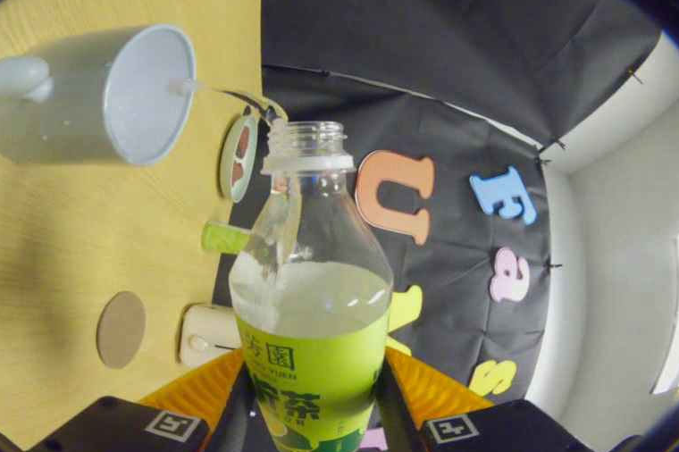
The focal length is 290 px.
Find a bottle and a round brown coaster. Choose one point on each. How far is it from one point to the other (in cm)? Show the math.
Bottle: at (312, 299), depth: about 9.1 cm
Round brown coaster: at (121, 329), depth: about 28.9 cm
Offset in the image plane: about 28.3 cm
Depth offset = 28.9 - 9.1 = 19.8 cm
Straight-line distance = sqrt(offset in the image plane^2 + depth offset^2) = sqrt(28.3^2 + 19.8^2) = 34.5 cm
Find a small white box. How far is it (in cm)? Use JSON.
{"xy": [206, 336], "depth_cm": 46.3}
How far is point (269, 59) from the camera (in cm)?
80.3
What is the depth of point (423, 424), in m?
0.07
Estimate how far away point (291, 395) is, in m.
0.10
